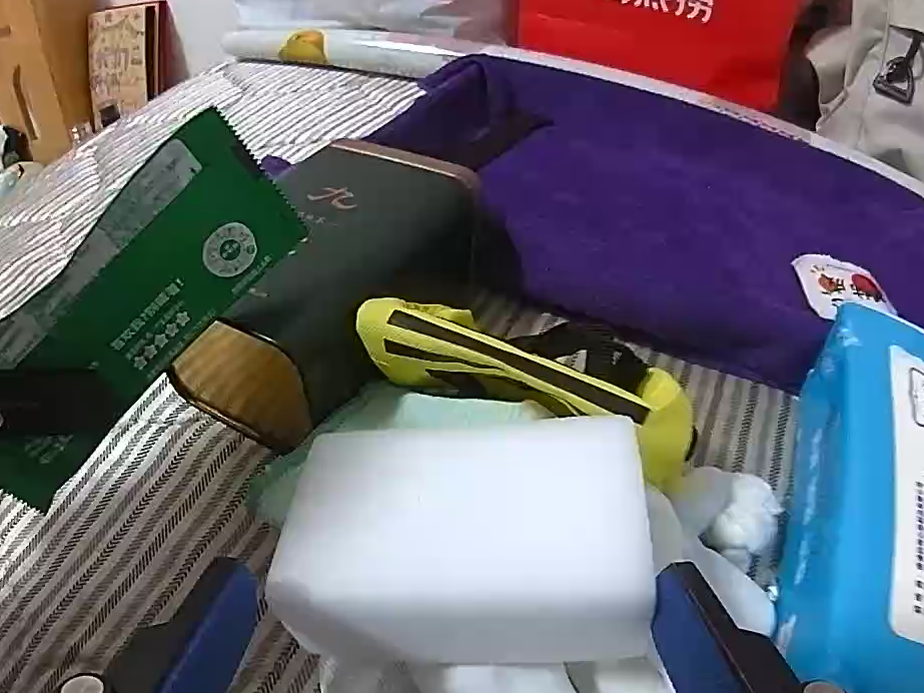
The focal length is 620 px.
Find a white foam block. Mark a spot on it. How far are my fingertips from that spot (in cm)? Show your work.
Where the fingertips would meet: at (459, 574), depth ≈ 12.9 cm
White foam block: at (500, 544), depth ≈ 12.1 cm
Forward = object depth - fingertip depth = 12.1 - 12.9 = -0.8 cm
Right of the fingertips ≈ 0.8 cm
Down from the fingertips ≈ -0.9 cm
Total distance = √(forward² + right² + down²) = √((-0.8)² + 0.8² + (-0.9)²) = 1.4 cm
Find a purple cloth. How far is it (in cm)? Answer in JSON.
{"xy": [661, 218], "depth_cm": 31.8}
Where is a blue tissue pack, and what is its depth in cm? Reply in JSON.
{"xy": [911, 544], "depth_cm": 13.2}
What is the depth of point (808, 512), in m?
0.175
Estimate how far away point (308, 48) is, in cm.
45.2
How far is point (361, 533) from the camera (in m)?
0.127
